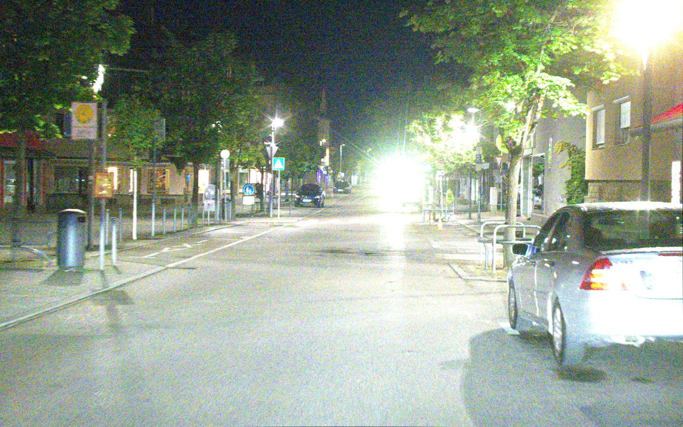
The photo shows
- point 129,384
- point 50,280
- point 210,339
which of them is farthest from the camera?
point 50,280

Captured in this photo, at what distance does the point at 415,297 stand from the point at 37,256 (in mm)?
10175

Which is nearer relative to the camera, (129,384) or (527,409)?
(527,409)

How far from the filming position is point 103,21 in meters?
23.2

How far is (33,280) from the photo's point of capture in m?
18.3

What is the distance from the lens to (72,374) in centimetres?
979

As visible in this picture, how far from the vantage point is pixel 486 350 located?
11.6m

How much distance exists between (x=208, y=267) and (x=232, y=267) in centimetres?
46

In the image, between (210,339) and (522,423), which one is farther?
(210,339)

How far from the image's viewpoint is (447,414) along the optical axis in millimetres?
8264

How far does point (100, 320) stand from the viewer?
14222 millimetres

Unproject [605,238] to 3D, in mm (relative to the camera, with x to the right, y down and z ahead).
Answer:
(2175, 239, 9936)

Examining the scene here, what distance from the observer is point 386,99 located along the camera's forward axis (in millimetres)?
73739

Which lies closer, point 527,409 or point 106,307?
point 527,409

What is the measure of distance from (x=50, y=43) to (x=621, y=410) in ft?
58.5

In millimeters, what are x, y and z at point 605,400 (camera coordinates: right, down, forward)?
(1990, 1416, 9097)

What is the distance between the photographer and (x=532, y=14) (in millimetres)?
20872

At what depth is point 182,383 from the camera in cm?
952

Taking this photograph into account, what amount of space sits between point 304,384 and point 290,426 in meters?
1.70

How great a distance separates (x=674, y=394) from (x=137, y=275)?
12708 mm

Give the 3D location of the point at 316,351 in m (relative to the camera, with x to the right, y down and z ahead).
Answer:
(-0.21, 1.32, 11.43)

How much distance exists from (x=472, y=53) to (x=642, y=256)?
13.7m

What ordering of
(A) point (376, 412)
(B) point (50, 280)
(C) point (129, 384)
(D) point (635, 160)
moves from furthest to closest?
(D) point (635, 160) > (B) point (50, 280) > (C) point (129, 384) > (A) point (376, 412)
